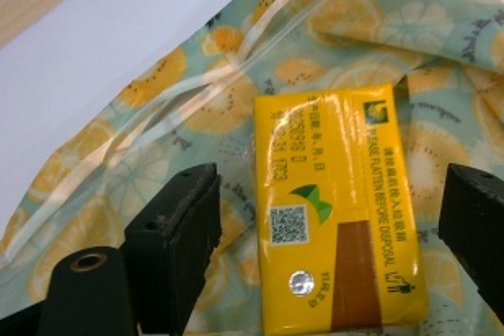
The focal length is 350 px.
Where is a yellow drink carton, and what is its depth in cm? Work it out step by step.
Location: (333, 214)
Edges: (322, 90), (346, 330)
Size in the image = √((346 − 322)² + (330 − 90)²) = 241 px
Real size ≈ 6.3 cm
Distance from the camera = focal length × real size ÷ size in the image = 350 × 6.3 ÷ 241 = 9.1 cm
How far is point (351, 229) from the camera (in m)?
0.09
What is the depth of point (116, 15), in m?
0.26
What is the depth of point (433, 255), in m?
0.14
